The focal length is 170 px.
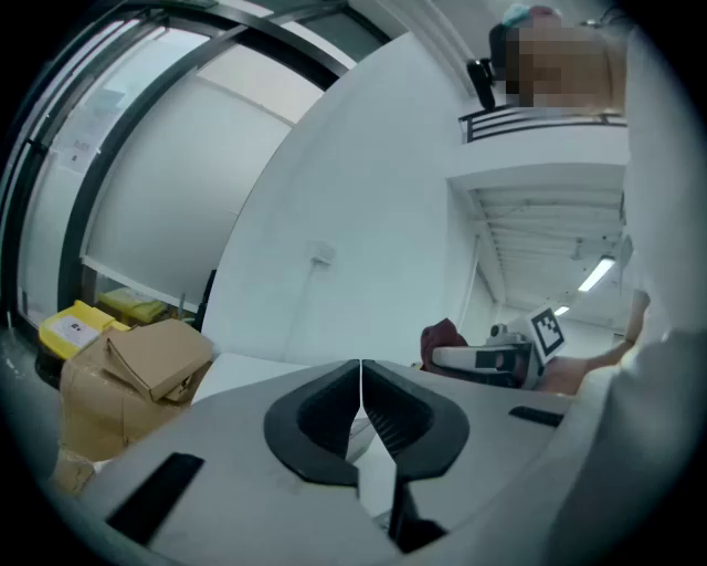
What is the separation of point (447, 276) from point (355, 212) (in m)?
1.169

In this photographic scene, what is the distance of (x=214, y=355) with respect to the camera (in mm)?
470

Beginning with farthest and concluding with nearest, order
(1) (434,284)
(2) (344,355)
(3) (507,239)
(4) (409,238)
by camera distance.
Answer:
1. (3) (507,239)
2. (1) (434,284)
3. (4) (409,238)
4. (2) (344,355)

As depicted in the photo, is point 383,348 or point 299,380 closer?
point 299,380

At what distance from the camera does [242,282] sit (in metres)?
0.525

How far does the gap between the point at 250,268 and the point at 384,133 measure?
39.74 inches

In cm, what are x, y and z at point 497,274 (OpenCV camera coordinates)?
(297.1, -12.9, 288.2)

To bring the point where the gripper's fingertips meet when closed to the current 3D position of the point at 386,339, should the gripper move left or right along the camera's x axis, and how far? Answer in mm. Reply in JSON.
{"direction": "right", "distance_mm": 189}

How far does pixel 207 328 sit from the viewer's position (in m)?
0.458

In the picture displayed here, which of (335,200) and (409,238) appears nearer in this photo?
(335,200)

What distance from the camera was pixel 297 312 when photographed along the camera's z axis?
0.673 meters

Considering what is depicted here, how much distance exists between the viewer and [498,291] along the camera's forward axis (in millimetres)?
3603

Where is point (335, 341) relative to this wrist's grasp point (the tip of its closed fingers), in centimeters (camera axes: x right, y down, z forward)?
(-11.0, 24.8, 69.4)

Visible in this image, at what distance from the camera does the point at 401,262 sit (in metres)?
1.007

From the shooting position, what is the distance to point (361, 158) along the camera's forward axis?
0.724 m

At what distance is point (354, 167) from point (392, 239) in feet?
1.432

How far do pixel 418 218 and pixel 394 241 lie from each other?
0.293 metres

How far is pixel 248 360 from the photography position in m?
0.519

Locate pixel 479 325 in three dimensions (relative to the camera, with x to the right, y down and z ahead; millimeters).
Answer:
(2872, 1037, 3278)

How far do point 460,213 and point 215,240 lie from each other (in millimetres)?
2003

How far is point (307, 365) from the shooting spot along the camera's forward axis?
72.3cm

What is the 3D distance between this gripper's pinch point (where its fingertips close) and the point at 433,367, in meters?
0.120

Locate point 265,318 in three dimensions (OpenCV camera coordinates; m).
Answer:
(-0.350, 0.148, 0.595)

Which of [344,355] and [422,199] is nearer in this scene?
[344,355]

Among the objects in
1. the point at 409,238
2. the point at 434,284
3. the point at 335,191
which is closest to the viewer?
the point at 335,191

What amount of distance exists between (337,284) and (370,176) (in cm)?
57.8

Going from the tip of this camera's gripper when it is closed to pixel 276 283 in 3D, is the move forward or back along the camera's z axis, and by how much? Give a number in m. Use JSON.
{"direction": "forward", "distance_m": 0.497}
